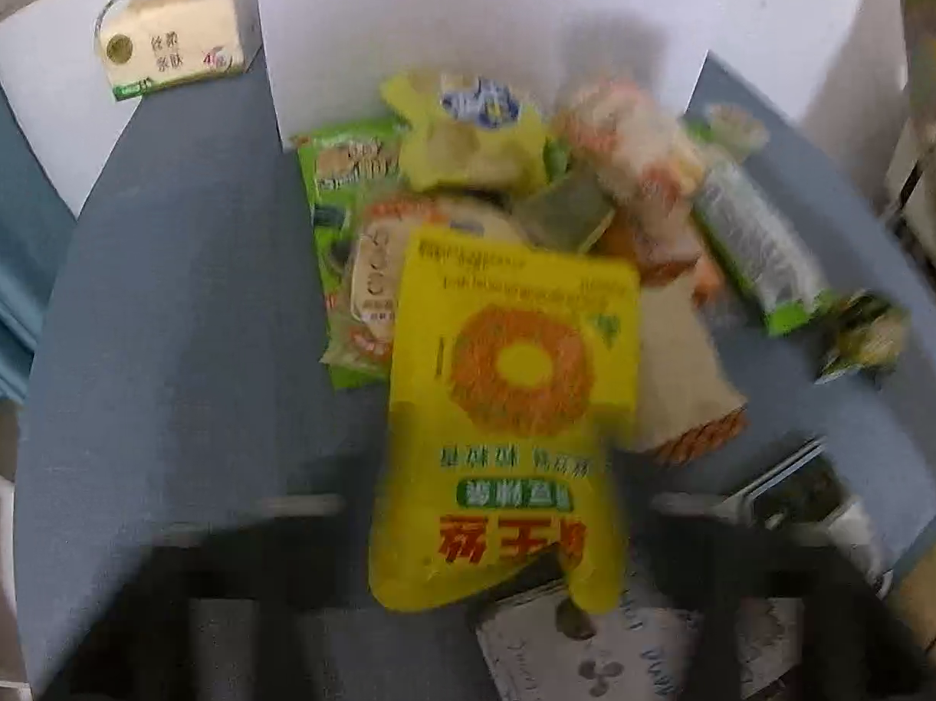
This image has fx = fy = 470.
the yellow chip bag @ (517,344) breadth:
6.5cm
the small green packet @ (352,157) compared to the yellow chip bag @ (517,344), nearer:
the yellow chip bag
